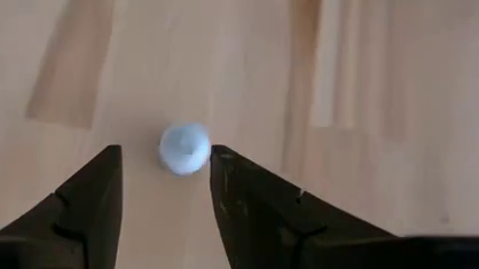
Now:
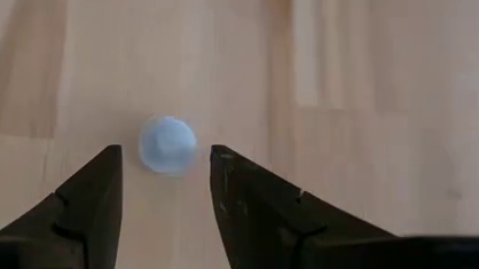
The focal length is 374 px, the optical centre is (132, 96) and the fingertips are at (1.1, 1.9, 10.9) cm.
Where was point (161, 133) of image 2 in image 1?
[184, 135]
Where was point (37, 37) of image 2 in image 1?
[83, 37]
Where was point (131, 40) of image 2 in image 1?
[167, 49]
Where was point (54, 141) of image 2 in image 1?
[90, 132]
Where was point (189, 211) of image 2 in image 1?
[201, 211]
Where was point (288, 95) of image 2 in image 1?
[305, 116]
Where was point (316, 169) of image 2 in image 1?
[324, 185]
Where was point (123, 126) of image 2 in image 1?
[151, 126]
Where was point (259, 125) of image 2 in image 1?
[276, 140]
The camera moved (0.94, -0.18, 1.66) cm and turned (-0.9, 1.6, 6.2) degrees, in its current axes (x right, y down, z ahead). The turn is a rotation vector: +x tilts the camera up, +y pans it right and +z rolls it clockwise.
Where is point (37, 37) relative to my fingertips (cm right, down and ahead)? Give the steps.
Same point in image 1: (83, 37)
Lens distortion: small
With the camera's turn undone = (83, 37) rotated by (0.9, -1.6, -6.2) degrees = (66, 37)
Parallax in x = 66 - 37 = 29 px
Pixels from centre = 66 - 132 = -66 px
Depth = (focal length * move right - pixels from centre * move ahead) / parallax = (374 * 0.94 - (-66) * 1.66) / 29 = (351.56 - (-109.56)) / 29 = 461.12 / 29 = 15.9 cm
Right of the camera = (x - centre x) * depth / focal length = (37 - 132) * 15.9 / 374 = -4.0 cm
Down from the camera = (y - centre y) * depth / focal length = (37 - 96) * 15.9 / 374 = -2.5 cm
Offset = (right, down, depth) - fingertips = (-4.0, -2.5, 15.9) - (1.1, 1.9, 10.9) = (-5.1, -4.4, 5.0) cm
Is that point where the fingertips would close? no
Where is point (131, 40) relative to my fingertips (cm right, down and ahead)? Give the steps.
Same point in image 1: (167, 49)
Lens distortion: small
With the camera's turn undone = (167, 49) rotated by (0.9, -1.6, -6.2) degrees = (151, 40)
Parallax in x = 151 - 131 = 20 px
Pixels from centre = 151 - 132 = 19 px
Depth = (focal length * move right - pixels from centre * move ahead) / parallax = (374 * 0.94 - 19 * 1.66) / 20 = (351.56 - 31.54) / 20 = 320.02 / 20 = 16.0 cm
Right of the camera = (x - centre x) * depth / focal length = (131 - 132) * 16.0 / 374 = 0.0 cm
Down from the camera = (y - centre y) * depth / focal length = (40 - 96) * 16.0 / 374 = -2.4 cm
Offset = (right, down, depth) - fingertips = (0.0, -2.4, 16.0) - (1.1, 1.9, 10.9) = (-1.1, -4.3, 5.1) cm
Is that point where the fingertips would close? no
